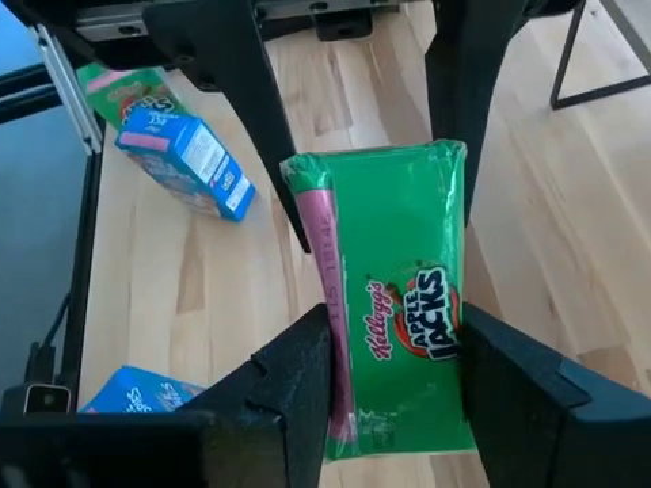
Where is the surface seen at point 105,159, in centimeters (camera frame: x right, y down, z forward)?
(-27.6, -10.7, 57.3)

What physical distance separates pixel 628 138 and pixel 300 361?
457 mm

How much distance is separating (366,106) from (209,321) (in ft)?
0.948

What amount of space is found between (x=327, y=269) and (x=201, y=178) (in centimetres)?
33.4

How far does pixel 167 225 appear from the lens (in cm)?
50.0

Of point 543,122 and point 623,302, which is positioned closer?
point 623,302

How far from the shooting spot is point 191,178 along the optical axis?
406 millimetres

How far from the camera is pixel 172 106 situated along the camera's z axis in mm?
483

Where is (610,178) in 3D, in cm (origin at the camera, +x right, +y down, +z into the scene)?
(26.6, -6.1, 38.9)

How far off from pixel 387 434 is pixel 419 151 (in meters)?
0.064

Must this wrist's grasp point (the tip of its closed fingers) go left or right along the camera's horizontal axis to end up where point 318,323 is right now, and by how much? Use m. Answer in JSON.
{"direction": "left", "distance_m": 0.020}

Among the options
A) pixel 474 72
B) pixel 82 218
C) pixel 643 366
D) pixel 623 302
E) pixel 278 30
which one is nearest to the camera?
pixel 474 72

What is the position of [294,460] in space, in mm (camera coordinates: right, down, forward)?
(-5, 33, 68)

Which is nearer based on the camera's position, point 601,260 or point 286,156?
point 286,156

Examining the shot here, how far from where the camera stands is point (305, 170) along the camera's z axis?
0.300 feet

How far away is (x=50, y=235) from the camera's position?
1.783 metres

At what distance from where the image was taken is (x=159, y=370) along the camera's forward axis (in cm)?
42.8

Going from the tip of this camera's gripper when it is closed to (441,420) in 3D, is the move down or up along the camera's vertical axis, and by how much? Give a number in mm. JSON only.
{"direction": "down", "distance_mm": 21}

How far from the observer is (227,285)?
448 millimetres

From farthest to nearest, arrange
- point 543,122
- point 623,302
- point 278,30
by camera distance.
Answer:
1. point 278,30
2. point 543,122
3. point 623,302

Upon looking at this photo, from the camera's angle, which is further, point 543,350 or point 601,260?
point 601,260

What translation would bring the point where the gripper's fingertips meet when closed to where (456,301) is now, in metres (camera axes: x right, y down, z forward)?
(0.010, -0.006, -0.015)

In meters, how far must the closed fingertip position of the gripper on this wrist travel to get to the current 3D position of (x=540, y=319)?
0.298

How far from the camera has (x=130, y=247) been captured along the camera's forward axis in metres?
0.501

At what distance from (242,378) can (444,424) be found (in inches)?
2.10

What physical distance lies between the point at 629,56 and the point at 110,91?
20.92 inches

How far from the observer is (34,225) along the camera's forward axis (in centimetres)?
183.0
